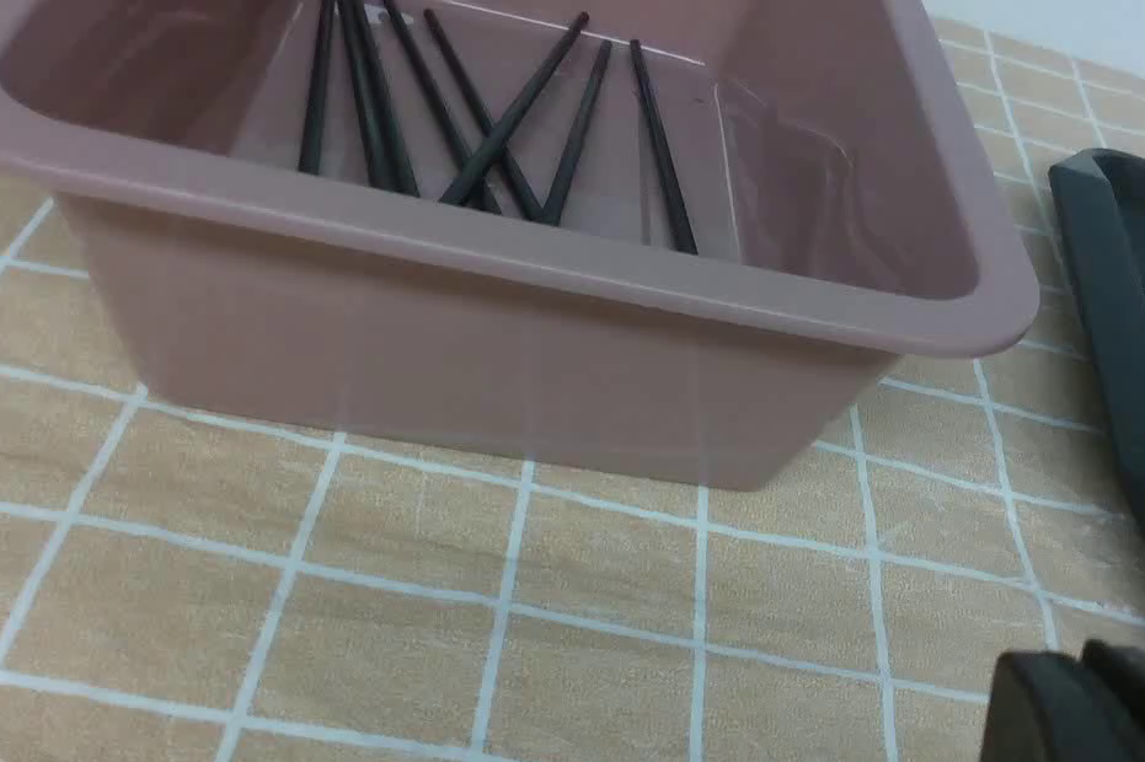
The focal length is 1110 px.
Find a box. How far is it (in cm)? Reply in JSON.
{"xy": [466, 357], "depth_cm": 24.6}
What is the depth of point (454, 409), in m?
0.267
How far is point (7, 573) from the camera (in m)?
0.230
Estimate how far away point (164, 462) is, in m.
0.260
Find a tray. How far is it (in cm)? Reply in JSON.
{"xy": [1132, 406], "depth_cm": 33.6}
